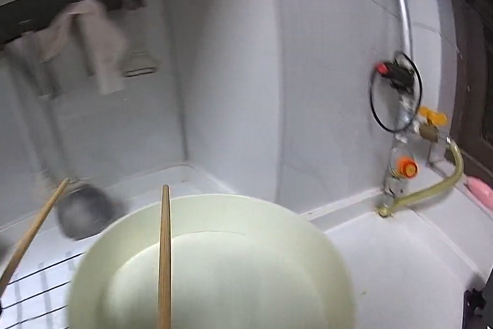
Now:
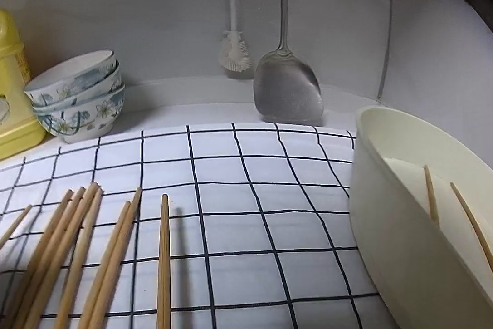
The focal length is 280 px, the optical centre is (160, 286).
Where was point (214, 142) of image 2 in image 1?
[31, 283]
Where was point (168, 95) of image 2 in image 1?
[12, 235]
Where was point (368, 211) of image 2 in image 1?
[89, 325]
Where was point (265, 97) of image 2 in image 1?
[66, 224]
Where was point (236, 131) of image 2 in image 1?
[43, 269]
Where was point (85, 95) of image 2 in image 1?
out of view
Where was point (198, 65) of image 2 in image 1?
[25, 205]
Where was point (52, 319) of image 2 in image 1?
out of view
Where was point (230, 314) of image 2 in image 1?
out of view
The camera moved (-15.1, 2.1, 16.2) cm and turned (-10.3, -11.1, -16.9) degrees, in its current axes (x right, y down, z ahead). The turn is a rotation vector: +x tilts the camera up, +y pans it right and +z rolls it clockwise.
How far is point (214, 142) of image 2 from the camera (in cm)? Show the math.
Same point in image 1: (31, 283)
Lens distortion: too large to triangulate
Depth by eye ≈ 24.4 cm
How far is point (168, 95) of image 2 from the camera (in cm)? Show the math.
Same point in image 1: (12, 235)
Lens distortion: too large to triangulate
Depth by eye ≈ 33.2 cm
